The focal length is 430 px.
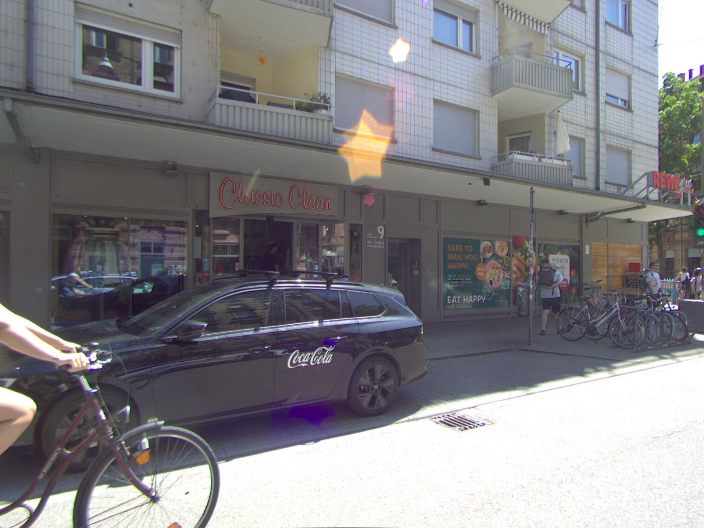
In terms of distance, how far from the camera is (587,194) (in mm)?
12907

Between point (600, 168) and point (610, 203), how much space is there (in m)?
1.52

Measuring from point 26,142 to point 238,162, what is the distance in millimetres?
3537

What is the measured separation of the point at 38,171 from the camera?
7350mm

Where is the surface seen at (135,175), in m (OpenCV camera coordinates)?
(-4.12, -1.62, 8.22)

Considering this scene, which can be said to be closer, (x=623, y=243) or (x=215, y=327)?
(x=215, y=327)

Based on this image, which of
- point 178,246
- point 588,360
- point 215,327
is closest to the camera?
point 215,327

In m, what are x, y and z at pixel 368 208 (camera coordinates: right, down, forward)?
(0.41, -1.34, 10.93)

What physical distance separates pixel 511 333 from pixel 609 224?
927cm

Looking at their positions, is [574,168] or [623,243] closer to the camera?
[574,168]

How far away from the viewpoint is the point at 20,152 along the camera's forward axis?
24.1 ft

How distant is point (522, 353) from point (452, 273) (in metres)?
4.54

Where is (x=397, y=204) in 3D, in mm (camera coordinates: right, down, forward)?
(1201, -1509, 11408)

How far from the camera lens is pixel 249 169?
30.5 ft

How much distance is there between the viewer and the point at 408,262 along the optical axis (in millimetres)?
12501

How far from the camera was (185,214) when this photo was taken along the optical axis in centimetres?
868

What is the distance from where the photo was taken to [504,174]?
34.8 feet

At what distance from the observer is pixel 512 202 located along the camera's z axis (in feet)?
44.8

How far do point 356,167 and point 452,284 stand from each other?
4.75 metres

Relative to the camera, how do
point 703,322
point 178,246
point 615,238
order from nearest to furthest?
point 178,246
point 703,322
point 615,238

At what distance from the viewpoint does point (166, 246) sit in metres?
8.79

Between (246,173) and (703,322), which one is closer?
(246,173)

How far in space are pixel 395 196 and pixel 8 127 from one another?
8.02m
